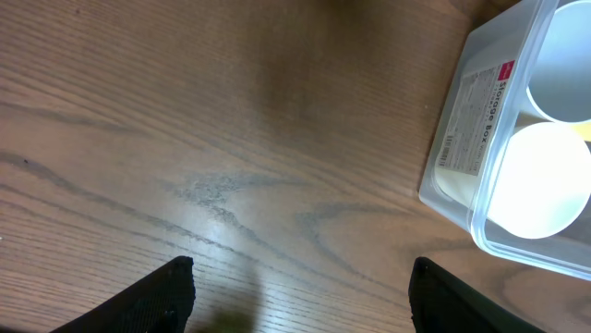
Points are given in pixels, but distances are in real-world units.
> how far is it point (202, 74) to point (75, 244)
18.2 cm.
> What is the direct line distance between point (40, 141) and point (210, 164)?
13.6 cm.
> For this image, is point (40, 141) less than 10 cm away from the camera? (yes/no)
No.
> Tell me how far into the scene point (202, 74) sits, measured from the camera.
24.8 cm.
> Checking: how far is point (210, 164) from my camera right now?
25.8 cm.
